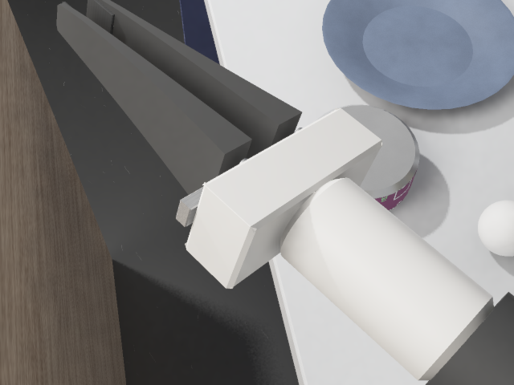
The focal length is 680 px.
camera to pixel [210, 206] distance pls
around 24.4 cm
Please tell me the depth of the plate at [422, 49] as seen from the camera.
around 59.2 cm
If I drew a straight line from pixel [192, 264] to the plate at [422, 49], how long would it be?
around 76.2 cm
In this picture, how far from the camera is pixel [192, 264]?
around 125.9 cm
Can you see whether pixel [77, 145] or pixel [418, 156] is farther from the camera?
pixel [77, 145]
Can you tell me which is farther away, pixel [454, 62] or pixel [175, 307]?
pixel [175, 307]
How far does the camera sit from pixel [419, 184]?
around 52.4 cm
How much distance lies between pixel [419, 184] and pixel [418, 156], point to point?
around 3.4 cm
